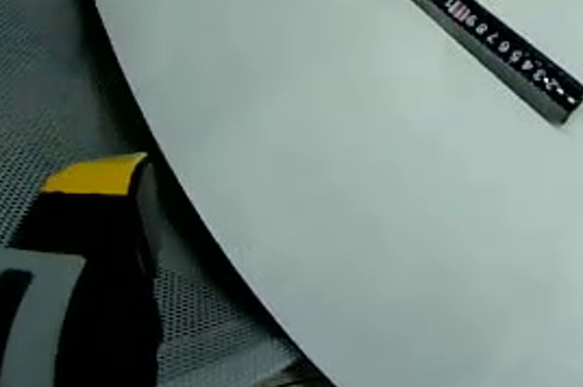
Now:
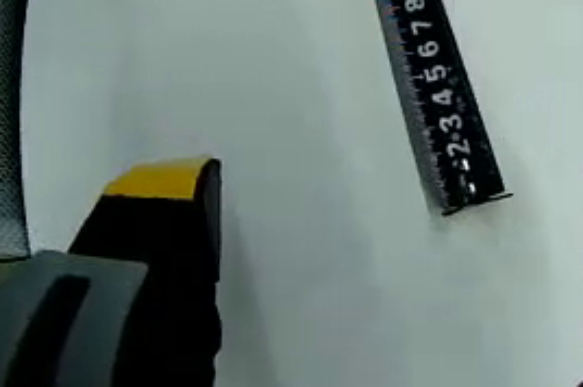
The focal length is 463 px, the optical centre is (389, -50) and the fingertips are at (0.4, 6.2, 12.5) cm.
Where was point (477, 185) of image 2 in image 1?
[572, 97]
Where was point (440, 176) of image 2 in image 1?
[552, 100]
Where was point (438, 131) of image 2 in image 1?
[535, 81]
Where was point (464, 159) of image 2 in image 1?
[557, 88]
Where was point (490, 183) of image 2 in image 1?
[578, 91]
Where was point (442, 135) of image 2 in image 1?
[539, 82]
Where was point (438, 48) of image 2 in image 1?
[510, 43]
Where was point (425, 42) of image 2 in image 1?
[500, 44]
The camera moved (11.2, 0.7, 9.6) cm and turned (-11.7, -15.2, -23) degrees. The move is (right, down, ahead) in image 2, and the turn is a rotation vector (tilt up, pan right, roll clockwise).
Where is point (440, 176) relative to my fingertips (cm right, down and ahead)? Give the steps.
In image 1: (552, 100)
Lens distortion: large, but it mostly cancels out here
With the camera's turn undone = (552, 100) rotated by (11.7, 15.2, 23) degrees = (628, 93)
Shift in x = 628 - 440 = 188 px
Pixels from centre = 628 - 389 = 239 px
Depth = (focal length × move right - pixels from centre × move ahead) / shift = (463 × 11.2 - 239 × 9.6) / 188 = (5185.6 - 2294.4) / 188 = 2891.2 / 188 = 15.4 cm
Right of the camera ≈ 1.9 cm
Down from the camera ≈ 8.3 cm
Offset = (right, down, depth) - fingertips = (1.9, 8.3, 15.4) - (0.4, 6.2, 12.5) = (1.5, 2.1, 2.9) cm
If I closed now, would that point be between the fingertips? no
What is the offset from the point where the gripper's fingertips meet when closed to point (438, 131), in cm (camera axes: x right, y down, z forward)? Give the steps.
In image 1: (535, 81)
Lens distortion: large, but it mostly cancels out here
With the camera's turn undone = (535, 81) rotated by (11.7, 15.2, 23) degrees = (620, 68)
Shift in x = 620 - 438 = 182 px
Pixels from centre = 620 - 389 = 231 px
Depth = (focal length × move right - pixels from centre × move ahead) / shift = (463 × 11.2 - 231 × 9.6) / 182 = (5185.6 - 2217.6) / 182 = 2968 / 182 = 16.3 cm
Right of the camera ≈ 1.8 cm
Down from the camera ≈ 6.8 cm
Offset = (right, down, depth) - fingertips = (1.8, 6.8, 16.3) - (0.4, 6.2, 12.5) = (1.4, 0.6, 3.8) cm
If I closed now, would that point be between the fingertips? no
